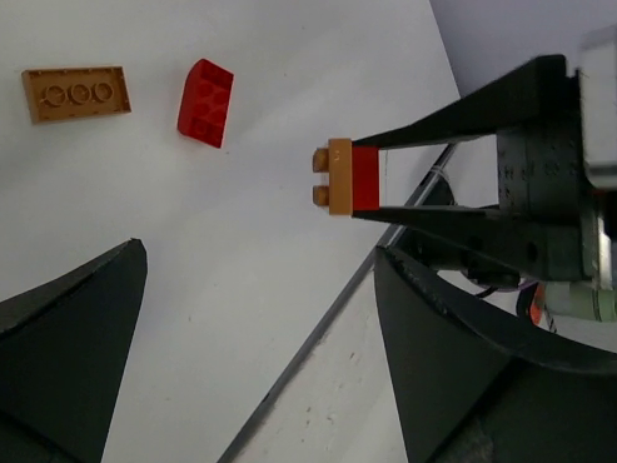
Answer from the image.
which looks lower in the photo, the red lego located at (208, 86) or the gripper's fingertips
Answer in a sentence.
In the photo, the gripper's fingertips appear lower than the red lego located at (208, 86).
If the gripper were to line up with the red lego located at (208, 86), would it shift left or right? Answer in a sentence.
To bring the tool in line with the red lego located at (208, 86), nudge it left.
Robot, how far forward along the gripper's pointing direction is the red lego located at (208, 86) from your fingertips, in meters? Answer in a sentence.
Counting only the direction the gripper points, the red lego located at (208, 86) is ahead of the jaw tips by 0.221 m.
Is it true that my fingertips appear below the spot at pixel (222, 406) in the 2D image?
No.
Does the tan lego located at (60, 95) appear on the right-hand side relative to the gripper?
no
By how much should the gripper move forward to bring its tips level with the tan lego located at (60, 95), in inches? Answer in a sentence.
The forward offset of the tan lego located at (60, 95) from the gripper's fingertips along the gripper's axis is 6.3 in.
